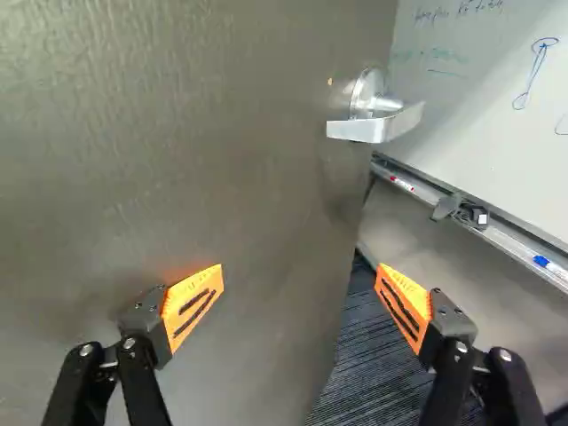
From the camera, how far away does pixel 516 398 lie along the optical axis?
0.256 feet

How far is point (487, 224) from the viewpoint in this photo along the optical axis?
604 mm

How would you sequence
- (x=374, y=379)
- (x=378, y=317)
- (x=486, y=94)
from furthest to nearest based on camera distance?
(x=378, y=317) → (x=374, y=379) → (x=486, y=94)

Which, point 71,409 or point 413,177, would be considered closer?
point 71,409

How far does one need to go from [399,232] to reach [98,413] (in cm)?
127.7

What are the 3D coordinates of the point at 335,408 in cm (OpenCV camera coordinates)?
(16.8, 72.5, 80.8)

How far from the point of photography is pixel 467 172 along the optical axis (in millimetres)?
646

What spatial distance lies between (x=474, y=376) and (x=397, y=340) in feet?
3.666

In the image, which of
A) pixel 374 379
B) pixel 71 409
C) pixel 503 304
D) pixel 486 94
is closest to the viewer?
pixel 71 409

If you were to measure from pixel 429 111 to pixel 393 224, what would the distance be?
2.065 feet

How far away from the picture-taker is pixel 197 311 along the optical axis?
156 millimetres

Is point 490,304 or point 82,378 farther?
point 490,304

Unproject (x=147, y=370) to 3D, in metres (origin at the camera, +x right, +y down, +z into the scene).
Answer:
(-0.062, 0.065, 0.090)

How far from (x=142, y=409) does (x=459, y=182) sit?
871mm

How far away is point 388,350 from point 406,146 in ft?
2.982

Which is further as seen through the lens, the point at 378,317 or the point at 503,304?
the point at 378,317

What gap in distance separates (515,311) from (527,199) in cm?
43.4

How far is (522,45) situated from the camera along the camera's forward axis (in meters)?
0.458

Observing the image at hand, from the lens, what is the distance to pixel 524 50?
0.456m

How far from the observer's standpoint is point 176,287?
14.0cm

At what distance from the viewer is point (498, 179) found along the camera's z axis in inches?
22.39

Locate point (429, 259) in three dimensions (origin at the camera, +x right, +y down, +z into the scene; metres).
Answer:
(0.657, 0.180, 0.999)

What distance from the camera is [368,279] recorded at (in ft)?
4.285
